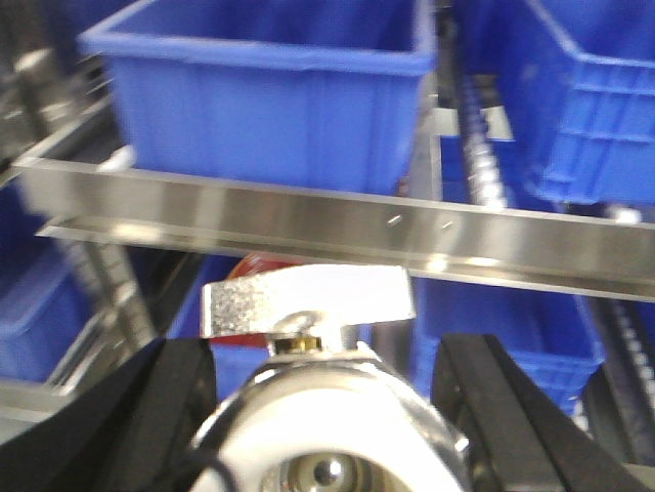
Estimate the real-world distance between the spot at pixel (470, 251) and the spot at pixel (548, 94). 209mm
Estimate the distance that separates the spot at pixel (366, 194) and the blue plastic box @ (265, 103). 152mm
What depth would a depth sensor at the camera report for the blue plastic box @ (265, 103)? 516mm
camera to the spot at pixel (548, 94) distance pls 599mm
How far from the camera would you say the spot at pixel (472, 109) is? 873mm
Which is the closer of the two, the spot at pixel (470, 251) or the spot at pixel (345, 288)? the spot at pixel (345, 288)
